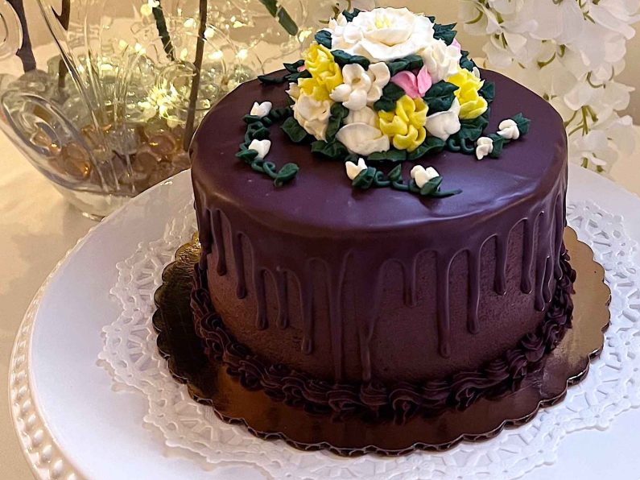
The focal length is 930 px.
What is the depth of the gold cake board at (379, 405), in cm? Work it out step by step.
Edge pixels: (155, 339), (609, 325)
Real size ≈ 20.6 cm
Size in the image = √((609 − 155)² + (339 − 325)²) = 454 px
Depth = focal length × real size ÷ size in the image = 930 × 20.6 ÷ 454 = 42.2 cm
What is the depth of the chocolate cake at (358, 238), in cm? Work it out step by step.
Edge pixels: (381, 8), (381, 419)
Real size ≈ 18.5 cm
Size in the image = 419 − 8 = 411 px
Depth = focal length × real size ÷ size in the image = 930 × 18.5 ÷ 411 = 41.9 cm
